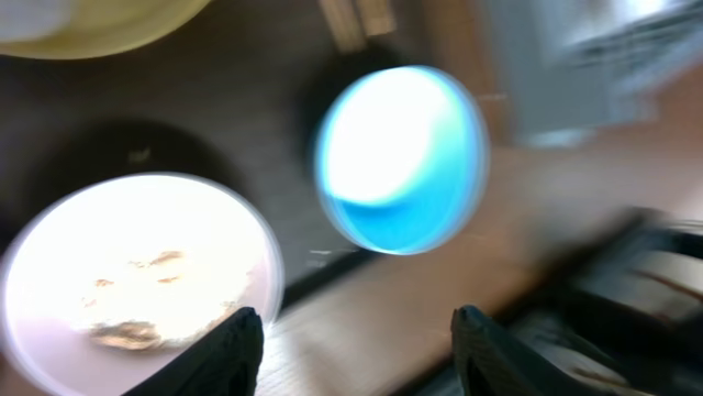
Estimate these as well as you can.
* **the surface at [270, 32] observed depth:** 0.22 m
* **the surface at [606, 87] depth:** 0.25 m
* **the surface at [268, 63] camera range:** 0.22 m
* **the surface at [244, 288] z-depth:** 0.23 m
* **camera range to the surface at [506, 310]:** 0.36 m
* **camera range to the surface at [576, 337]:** 0.36 m
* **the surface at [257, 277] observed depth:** 0.22 m
